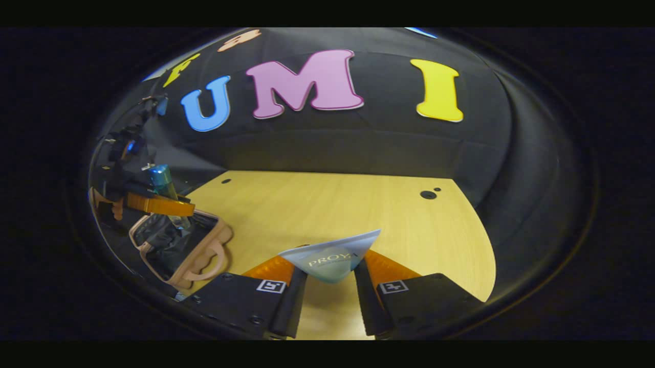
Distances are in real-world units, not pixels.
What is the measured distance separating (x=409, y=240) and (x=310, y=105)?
0.51 meters

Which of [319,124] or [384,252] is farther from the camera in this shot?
[319,124]

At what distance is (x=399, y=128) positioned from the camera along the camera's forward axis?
404mm

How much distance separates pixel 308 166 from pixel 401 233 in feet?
1.49

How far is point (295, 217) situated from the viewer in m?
0.40

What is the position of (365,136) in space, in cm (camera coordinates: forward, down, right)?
(46.2, -22.2, 12.2)

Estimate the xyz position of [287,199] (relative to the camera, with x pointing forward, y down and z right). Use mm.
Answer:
(469, 9, -123)

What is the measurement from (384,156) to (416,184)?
157mm

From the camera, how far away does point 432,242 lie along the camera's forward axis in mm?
265

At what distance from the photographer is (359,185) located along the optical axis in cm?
48.9

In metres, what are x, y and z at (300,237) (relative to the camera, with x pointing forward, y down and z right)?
(0.334, 0.104, -0.061)

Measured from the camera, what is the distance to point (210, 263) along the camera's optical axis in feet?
0.79

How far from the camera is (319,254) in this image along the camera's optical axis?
10.6cm

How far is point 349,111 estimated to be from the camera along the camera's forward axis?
405mm

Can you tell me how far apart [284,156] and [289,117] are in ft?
0.63

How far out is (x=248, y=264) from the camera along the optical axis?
0.884ft

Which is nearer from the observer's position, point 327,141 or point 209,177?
point 327,141

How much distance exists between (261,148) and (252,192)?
0.22m

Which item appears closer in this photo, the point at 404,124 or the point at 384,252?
the point at 384,252

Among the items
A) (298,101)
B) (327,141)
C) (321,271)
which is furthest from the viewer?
(327,141)

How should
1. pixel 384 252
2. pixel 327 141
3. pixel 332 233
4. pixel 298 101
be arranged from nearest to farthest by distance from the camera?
1. pixel 384 252
2. pixel 332 233
3. pixel 298 101
4. pixel 327 141

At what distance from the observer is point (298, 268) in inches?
4.09

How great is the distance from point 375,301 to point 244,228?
0.41 meters
